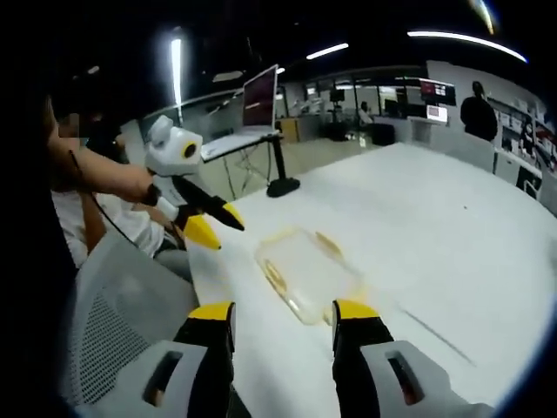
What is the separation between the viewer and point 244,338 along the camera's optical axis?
189 millimetres

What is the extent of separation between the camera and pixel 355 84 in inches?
148.24

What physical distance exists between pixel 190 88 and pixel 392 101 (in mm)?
5406

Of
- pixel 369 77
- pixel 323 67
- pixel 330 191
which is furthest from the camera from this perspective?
pixel 323 67

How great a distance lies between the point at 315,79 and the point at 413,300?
5.691 meters

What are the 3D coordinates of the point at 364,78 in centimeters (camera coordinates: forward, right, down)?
(354.1, 221.7, -362.4)

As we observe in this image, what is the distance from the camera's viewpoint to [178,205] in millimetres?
204

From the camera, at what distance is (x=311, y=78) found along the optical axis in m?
4.191

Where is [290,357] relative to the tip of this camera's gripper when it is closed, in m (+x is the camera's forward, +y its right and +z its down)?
(0.034, -0.001, 0.104)

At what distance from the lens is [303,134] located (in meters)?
4.597

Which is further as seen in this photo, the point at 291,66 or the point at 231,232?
the point at 291,66

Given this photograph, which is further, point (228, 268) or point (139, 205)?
point (139, 205)

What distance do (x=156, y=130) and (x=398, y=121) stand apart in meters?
4.673

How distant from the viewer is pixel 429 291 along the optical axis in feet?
0.596

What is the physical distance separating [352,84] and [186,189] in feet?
17.777

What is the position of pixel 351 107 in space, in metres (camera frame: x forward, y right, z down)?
(4.215, 1.944, -2.972)

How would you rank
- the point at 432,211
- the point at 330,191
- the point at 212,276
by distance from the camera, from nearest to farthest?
1. the point at 212,276
2. the point at 432,211
3. the point at 330,191

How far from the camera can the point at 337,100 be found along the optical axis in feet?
12.565

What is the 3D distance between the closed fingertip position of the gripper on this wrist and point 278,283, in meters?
0.137

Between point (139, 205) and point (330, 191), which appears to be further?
point (139, 205)

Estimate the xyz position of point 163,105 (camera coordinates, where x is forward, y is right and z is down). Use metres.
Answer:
(3.814, -3.390, -3.145)

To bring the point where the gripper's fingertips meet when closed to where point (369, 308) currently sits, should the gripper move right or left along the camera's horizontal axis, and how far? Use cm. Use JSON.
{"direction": "right", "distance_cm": 3.8}

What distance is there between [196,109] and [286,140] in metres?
2.833

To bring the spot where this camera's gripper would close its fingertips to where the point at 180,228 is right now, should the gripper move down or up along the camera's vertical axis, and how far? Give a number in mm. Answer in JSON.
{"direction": "up", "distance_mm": 39}

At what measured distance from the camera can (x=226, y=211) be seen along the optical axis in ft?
0.898

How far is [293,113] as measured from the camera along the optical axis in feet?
16.098

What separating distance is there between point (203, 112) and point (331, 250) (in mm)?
5601
